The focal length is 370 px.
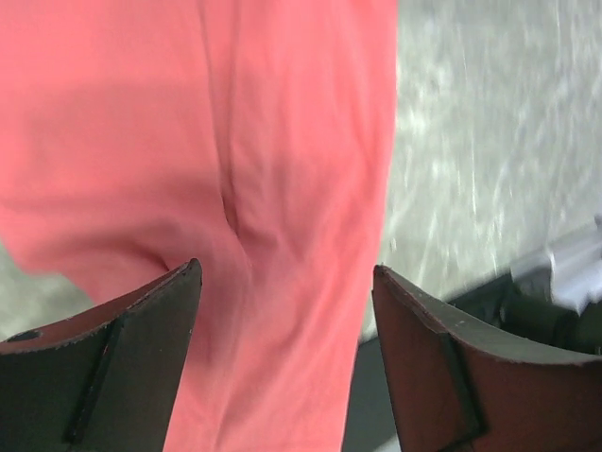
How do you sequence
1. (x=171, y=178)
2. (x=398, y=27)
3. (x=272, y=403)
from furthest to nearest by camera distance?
(x=398, y=27), (x=272, y=403), (x=171, y=178)

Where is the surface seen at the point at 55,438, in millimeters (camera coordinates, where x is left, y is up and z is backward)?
(45, -39, -67)

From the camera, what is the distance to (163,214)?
0.651 ft

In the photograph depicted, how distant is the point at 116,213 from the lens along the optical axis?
186mm

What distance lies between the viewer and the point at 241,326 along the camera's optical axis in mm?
232

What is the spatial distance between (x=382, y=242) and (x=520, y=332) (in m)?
0.203

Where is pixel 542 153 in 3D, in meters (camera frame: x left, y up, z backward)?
(-0.280, 0.084, -0.425)

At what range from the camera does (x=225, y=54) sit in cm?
21.0

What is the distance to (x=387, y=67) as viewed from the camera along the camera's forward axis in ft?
0.894

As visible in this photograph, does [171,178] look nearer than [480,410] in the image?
No

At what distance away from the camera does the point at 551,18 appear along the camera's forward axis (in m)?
0.390

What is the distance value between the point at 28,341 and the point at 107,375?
0.056 feet

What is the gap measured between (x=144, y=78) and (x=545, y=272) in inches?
19.49

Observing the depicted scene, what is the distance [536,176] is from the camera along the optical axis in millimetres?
425

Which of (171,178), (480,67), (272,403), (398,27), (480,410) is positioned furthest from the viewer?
(480,67)

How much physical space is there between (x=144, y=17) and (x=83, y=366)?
0.179 meters

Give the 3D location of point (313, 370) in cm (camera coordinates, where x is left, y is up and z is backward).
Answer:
(-0.9, -10.8, -27.5)

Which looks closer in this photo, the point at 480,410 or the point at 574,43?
the point at 480,410

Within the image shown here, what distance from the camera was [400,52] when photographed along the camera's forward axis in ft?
0.930

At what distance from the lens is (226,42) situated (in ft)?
0.688

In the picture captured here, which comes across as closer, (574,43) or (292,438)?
(292,438)

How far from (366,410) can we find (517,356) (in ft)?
0.978

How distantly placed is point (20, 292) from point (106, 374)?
13.5 centimetres
